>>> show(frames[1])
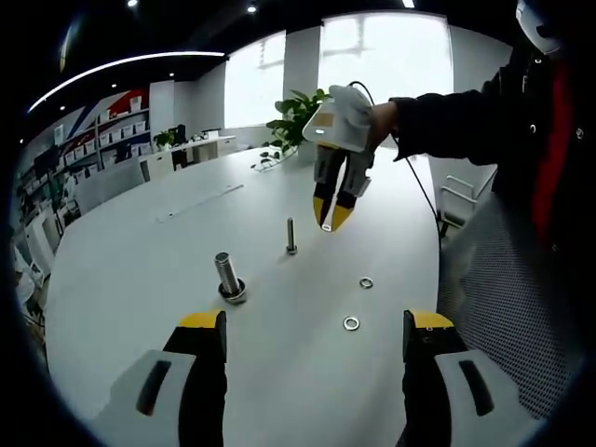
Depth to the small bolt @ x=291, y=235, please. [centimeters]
29.9

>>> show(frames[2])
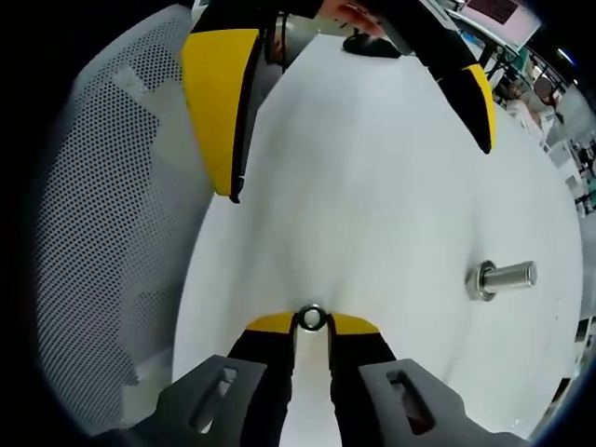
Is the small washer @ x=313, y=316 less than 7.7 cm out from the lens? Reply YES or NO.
NO

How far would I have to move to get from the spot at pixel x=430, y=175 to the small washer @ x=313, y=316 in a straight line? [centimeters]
15.8

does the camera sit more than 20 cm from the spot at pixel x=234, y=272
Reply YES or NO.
NO

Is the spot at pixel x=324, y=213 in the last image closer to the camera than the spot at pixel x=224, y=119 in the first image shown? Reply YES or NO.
YES

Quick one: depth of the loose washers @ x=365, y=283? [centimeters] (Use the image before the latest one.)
26.2

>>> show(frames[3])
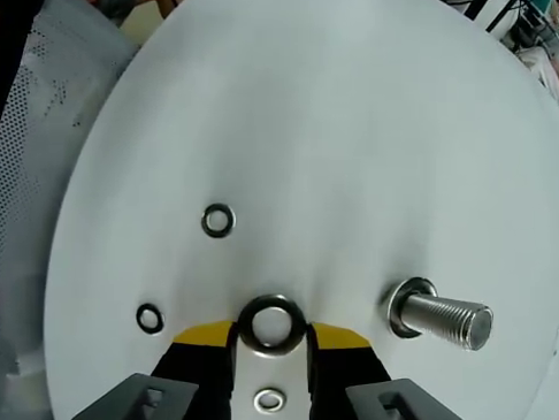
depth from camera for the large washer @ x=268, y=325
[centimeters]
12.0

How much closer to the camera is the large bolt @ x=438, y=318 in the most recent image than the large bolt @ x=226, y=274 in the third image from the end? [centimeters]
12.3

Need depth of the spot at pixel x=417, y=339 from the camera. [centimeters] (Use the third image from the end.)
7.4

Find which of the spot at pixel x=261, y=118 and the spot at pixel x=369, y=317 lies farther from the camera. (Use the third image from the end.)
spot at pixel x=261, y=118

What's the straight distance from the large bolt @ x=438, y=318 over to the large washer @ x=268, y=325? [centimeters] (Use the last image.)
8.5

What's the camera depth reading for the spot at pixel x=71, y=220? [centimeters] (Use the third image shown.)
12.6

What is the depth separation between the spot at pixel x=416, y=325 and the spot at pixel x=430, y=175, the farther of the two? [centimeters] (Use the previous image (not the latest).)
3.6

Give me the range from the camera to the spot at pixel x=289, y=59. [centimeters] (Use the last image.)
15.6

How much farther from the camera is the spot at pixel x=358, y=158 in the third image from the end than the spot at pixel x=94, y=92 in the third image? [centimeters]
10.0

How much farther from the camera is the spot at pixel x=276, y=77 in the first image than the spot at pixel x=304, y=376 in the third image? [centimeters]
248.2

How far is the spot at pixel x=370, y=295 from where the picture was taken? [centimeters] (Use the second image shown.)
12.5

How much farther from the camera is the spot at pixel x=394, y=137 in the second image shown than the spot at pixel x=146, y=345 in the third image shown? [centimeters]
5.2

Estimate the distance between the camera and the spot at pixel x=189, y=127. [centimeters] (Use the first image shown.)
409.0

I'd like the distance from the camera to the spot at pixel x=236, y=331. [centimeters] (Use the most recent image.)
10.3

